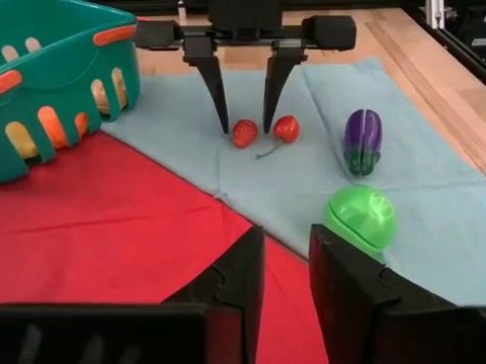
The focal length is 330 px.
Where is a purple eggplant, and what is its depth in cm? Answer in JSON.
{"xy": [361, 153], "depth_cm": 27.8}
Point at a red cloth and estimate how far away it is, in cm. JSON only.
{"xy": [101, 232], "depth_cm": 24.2}
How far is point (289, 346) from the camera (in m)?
0.181
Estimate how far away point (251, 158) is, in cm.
30.5
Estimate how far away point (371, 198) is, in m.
0.212
